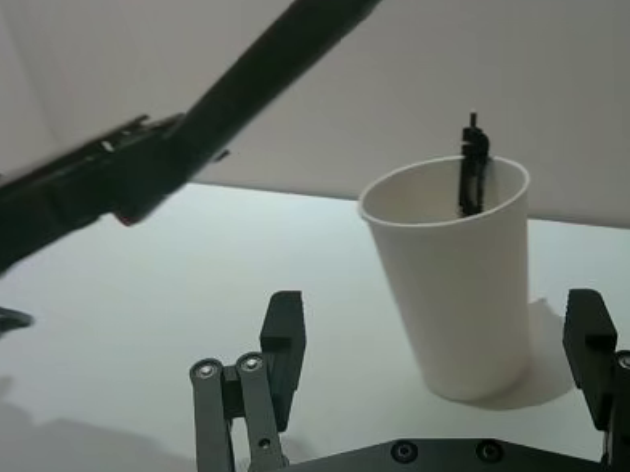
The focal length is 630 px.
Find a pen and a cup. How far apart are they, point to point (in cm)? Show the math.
Pen: at (304, 23), depth ≈ 15.4 cm
Cup: at (455, 289), depth ≈ 29.9 cm
Offset across the image ≈ 10.4 cm
Depth offset = 29.9 - 15.4 = 14.5 cm
Straight-line distance = sqrt(offset across the image^2 + depth offset^2) = sqrt(10.4^2 + 14.5^2) = 17.8 cm
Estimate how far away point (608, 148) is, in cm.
46.6
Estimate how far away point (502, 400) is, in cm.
33.3
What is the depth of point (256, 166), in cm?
71.5
